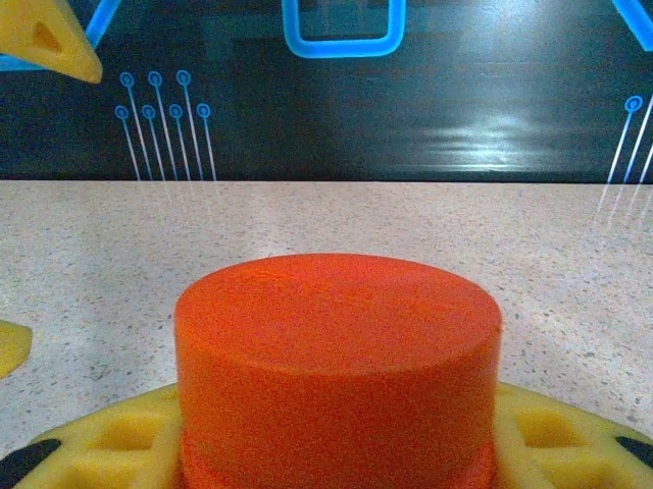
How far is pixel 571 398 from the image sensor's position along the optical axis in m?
0.212

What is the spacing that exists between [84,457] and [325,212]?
37.6cm

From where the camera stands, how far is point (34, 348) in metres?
0.261

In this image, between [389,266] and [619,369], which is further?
[619,369]

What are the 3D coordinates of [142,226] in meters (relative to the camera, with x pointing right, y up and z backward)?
(-0.192, 0.023, -0.412)

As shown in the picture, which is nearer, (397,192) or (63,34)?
(63,34)

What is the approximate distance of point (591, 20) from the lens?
411 mm

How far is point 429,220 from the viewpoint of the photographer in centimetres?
40.0

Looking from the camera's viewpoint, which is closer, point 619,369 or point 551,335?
point 619,369

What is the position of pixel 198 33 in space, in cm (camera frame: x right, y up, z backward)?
(-14.9, 24.9, -45.6)

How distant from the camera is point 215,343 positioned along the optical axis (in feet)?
0.162

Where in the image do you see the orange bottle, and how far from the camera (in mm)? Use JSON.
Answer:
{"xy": [337, 346], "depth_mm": 48}

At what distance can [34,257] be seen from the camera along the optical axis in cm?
36.5

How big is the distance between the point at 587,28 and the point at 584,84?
56 millimetres

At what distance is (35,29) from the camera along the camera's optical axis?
9.1 centimetres

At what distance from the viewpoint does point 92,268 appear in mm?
345

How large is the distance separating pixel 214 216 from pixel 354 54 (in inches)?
9.48

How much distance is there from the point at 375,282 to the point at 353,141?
45.3 centimetres
